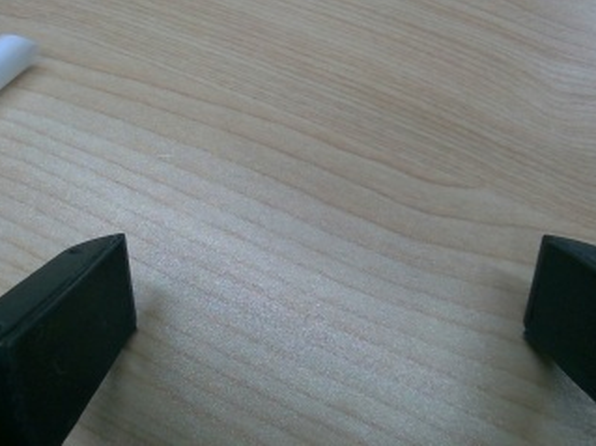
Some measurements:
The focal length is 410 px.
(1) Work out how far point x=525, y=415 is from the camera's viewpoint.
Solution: Close to 86 millimeters.
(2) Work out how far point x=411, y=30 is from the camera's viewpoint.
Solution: Close to 140 millimeters.
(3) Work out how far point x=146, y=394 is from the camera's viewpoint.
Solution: Close to 88 millimeters.
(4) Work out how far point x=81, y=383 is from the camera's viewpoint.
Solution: Close to 65 millimeters.
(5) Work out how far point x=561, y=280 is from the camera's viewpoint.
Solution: Close to 76 millimeters.
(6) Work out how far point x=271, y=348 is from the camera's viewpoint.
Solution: Close to 93 millimeters.
